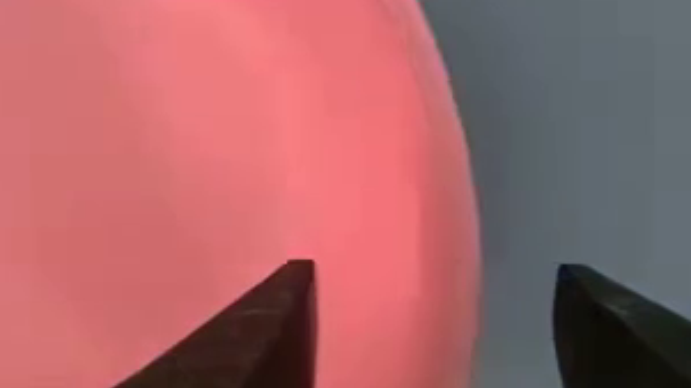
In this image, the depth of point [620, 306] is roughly 0.087 m.
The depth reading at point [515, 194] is 0.141 m.
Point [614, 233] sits 0.140 m from the camera.
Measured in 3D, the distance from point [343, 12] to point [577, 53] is 0.043 m.
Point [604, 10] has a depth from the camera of 0.131 m.
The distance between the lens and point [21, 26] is 0.150 m.
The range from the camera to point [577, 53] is 0.133 m.
